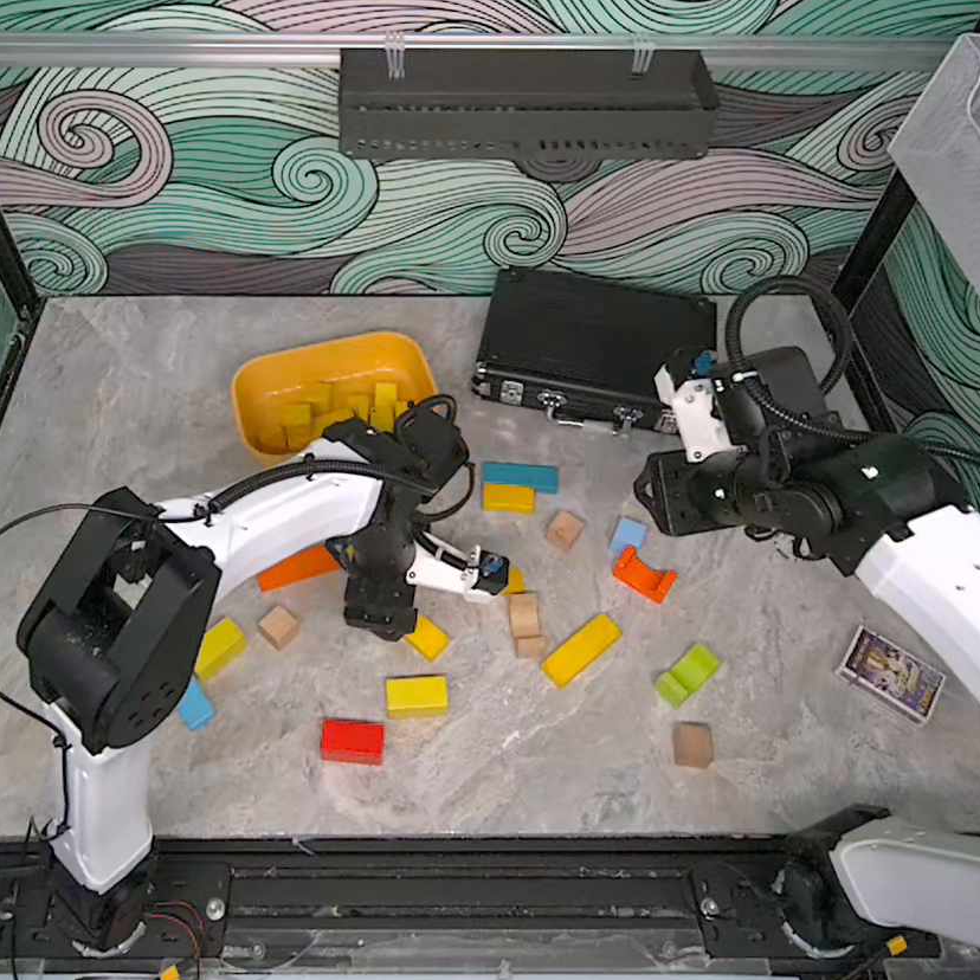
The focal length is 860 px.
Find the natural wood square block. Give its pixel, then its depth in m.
(565, 529), 0.973 m
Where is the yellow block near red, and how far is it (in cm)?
(421, 697), 84.6 cm
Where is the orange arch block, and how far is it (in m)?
(630, 568), 0.953 m
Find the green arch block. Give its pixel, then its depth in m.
(697, 669), 0.868 m
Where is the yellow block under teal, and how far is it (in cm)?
(497, 500), 101.7 cm
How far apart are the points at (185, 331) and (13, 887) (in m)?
0.671
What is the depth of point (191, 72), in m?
1.022
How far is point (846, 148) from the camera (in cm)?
109.3
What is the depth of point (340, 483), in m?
0.620
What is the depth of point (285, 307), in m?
1.233
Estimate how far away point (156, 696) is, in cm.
50.7
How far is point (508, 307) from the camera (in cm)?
116.7
